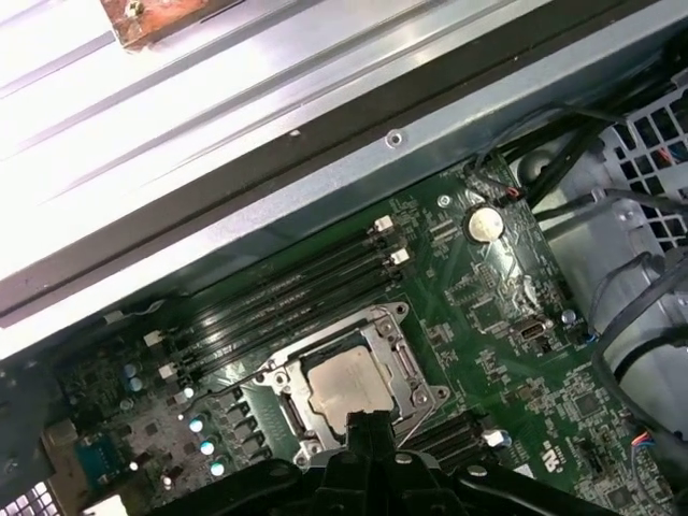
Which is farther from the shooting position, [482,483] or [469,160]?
[469,160]

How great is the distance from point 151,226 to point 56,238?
23.0cm

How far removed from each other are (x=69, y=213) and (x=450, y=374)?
0.885 ft

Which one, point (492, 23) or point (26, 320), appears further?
point (492, 23)

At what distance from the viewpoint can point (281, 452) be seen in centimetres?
25.6

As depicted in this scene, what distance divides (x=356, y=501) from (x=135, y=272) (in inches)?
2.98

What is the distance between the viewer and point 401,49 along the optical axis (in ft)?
0.915

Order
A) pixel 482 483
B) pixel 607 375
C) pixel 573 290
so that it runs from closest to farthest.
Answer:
pixel 482 483, pixel 607 375, pixel 573 290

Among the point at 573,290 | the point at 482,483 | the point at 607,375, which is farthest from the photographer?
the point at 573,290

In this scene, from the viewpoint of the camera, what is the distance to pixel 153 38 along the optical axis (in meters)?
0.279

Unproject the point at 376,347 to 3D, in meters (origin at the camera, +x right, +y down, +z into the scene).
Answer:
(0.020, 0.049, 0.247)

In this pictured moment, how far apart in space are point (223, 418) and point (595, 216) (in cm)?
26.2

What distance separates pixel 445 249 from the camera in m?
0.255

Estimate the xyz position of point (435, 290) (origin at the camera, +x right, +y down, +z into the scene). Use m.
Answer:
(0.056, 0.017, 0.254)

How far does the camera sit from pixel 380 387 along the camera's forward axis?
0.808ft

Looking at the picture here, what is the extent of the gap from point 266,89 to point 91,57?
12.1 centimetres

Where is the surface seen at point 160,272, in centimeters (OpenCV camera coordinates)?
(-4.6, 0.3, 10.7)

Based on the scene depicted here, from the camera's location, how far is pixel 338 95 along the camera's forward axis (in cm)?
28.1

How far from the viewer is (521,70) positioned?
0.344 ft

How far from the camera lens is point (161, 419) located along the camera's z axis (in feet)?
0.849

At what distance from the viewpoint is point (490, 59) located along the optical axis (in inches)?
4.09

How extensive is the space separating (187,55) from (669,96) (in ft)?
0.913
